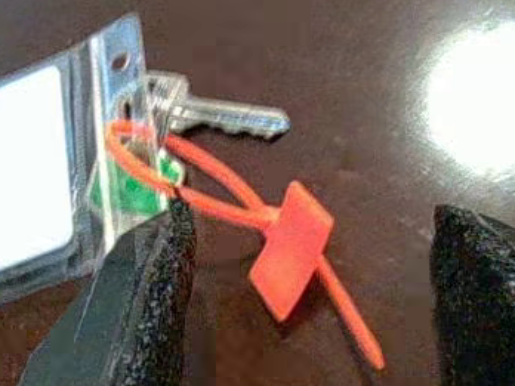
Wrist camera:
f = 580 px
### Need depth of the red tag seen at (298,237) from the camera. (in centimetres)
Approximately 11.6 cm.

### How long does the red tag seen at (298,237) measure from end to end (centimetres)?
I'd say 2.3 cm.

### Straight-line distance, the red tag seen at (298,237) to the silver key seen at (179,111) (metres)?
Somewhere around 0.050 m.

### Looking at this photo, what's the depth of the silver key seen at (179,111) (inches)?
Looks like 5.8 in.

